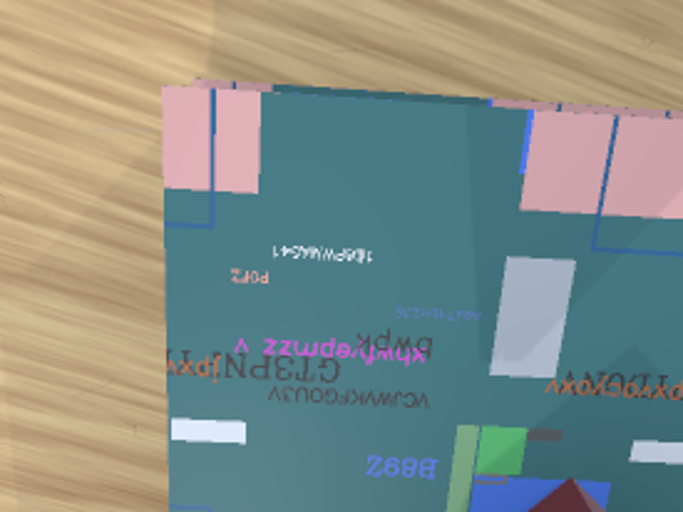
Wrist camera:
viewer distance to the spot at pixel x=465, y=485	4.5 in
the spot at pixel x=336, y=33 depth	4.9 in
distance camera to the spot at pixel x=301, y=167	4.0 in
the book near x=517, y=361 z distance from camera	4.3 in
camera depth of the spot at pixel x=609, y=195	4.1 in
